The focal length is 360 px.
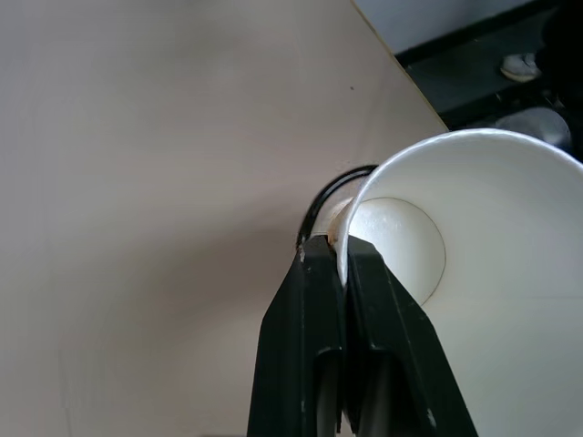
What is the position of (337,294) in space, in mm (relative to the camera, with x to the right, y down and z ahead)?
(8, 14, 65)

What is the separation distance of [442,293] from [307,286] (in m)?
0.100

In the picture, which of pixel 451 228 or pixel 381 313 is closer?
pixel 381 313

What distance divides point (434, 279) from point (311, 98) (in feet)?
0.781

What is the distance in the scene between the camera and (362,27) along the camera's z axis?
0.361m

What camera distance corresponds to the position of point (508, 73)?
1052 mm

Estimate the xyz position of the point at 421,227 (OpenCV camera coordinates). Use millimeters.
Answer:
(53, 3, 145)

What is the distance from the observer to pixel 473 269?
0.133m

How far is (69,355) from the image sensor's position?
283mm

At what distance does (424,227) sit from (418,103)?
0.723 ft

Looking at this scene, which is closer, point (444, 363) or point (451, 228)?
point (444, 363)

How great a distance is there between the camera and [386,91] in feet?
1.092

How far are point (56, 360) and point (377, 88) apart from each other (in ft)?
1.185

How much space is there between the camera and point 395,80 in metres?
0.336

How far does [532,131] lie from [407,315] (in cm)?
42.9

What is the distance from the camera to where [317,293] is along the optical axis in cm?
6.5

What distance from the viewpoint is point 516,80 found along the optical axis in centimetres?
104.8

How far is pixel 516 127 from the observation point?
0.405 metres

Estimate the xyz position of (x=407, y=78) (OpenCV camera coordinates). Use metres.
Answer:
(0.110, -0.134, 0.338)

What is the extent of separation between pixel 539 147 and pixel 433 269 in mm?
86
